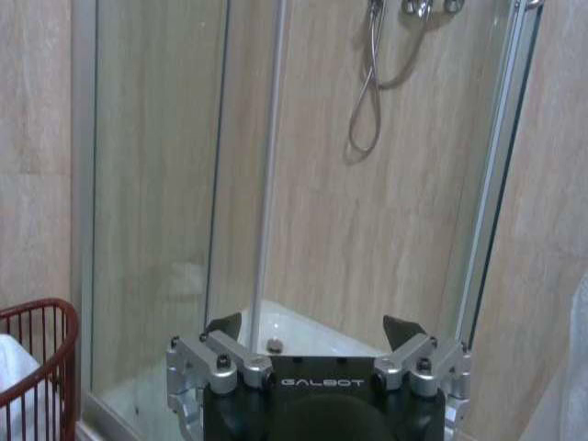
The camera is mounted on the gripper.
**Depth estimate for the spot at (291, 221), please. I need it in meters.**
1.374 meters.

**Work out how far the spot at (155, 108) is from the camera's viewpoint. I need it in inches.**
28.9 inches.

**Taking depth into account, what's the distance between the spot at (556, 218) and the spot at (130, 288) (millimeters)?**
1309 millimeters.

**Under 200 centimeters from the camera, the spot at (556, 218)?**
Yes.

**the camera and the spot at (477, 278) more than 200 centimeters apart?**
No.

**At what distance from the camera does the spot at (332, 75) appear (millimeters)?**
1260 millimeters.

